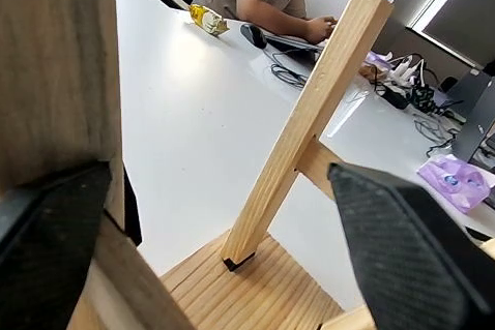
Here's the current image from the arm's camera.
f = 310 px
Operator: Which of the purple tissue pack at (464, 184) and the yellow wrapper at (204, 17) is at the front, depth-wise?
Robot: the purple tissue pack
Operator: teleop here, will the purple tissue pack at (464, 184) fit between the pads at 5.8 cm open? Return a boolean.
Robot: false
